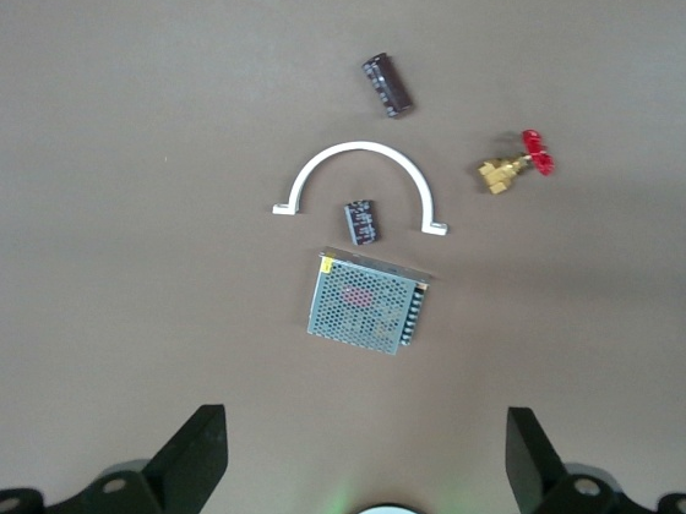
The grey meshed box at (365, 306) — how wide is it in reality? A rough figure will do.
Roughly 0.12 m

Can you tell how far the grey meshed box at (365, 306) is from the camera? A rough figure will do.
Roughly 0.56 m

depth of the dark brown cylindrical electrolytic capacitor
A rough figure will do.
Roughly 0.49 m

